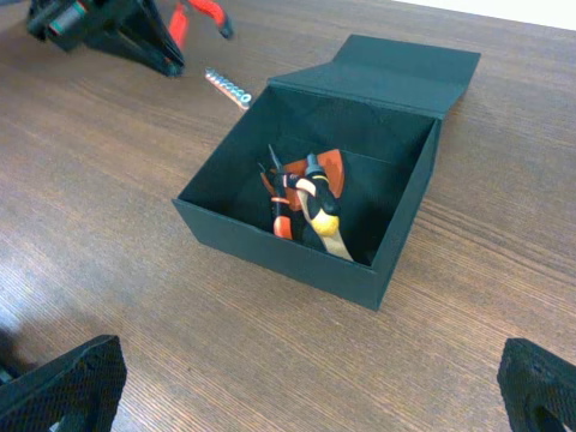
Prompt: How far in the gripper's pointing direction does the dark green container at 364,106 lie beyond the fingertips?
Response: Approx. 349 mm.

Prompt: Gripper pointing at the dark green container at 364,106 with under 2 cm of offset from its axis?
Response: No

